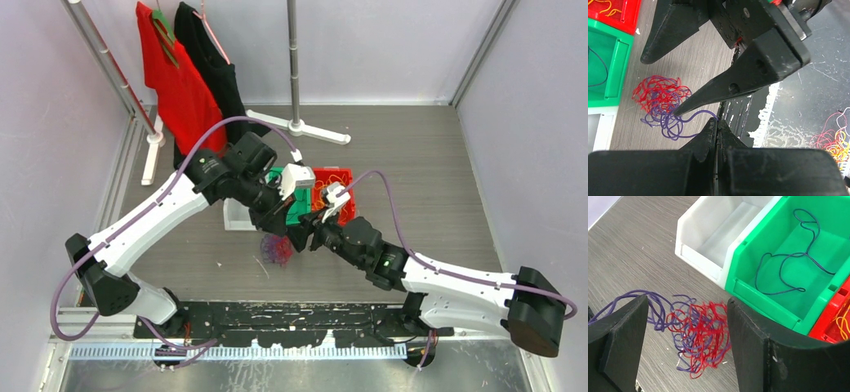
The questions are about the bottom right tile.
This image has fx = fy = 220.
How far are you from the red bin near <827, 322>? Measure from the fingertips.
about 15.9 cm
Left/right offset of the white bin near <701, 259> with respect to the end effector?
2.1 cm right
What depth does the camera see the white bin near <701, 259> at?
about 34.3 cm
